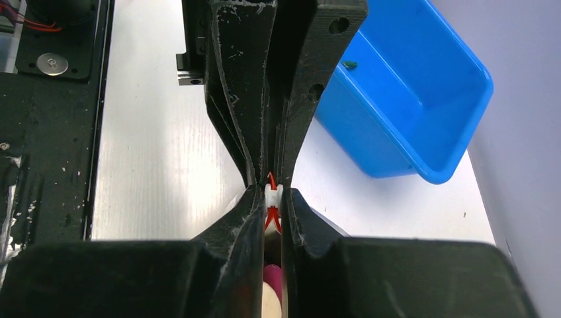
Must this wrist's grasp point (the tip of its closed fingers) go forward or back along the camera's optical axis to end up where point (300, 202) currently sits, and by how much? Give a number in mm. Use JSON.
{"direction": "back", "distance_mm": 30}

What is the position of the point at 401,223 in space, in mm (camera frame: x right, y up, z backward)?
(209, -112, -484)

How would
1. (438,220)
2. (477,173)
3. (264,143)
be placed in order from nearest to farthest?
(264,143) → (438,220) → (477,173)

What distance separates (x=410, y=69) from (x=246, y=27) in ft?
1.88

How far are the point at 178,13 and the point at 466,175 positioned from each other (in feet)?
2.07

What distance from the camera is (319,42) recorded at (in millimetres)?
112

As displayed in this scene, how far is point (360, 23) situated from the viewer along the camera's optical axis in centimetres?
11.0

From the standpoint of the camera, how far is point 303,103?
13.3cm

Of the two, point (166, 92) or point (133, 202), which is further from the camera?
point (166, 92)

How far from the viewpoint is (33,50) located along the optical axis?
0.33 metres

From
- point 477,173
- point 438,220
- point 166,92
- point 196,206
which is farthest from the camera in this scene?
point 477,173

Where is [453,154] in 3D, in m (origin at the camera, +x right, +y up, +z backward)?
(0.247, 0.005, -0.399)

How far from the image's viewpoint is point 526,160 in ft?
1.85

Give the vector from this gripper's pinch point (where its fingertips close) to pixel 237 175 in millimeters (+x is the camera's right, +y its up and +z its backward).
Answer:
(-54, -7, -241)

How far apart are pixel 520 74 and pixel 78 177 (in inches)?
30.91

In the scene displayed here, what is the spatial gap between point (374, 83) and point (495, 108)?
29.2 cm

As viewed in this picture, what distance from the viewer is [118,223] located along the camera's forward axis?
31.6 centimetres

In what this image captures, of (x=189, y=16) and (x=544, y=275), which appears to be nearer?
(x=189, y=16)

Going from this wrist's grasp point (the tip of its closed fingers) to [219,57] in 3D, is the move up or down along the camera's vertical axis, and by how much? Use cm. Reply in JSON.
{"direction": "up", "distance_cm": 5.6}

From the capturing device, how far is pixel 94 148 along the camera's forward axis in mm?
328

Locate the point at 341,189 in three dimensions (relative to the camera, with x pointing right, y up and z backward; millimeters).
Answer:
(101, -51, -454)

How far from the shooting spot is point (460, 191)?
1.886 feet

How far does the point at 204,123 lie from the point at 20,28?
0.772 feet

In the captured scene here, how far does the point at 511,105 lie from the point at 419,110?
0.19m

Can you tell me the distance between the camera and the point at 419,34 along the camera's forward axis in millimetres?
533

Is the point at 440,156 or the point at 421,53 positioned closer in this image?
the point at 440,156

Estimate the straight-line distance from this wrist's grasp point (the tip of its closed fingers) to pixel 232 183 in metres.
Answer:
0.24
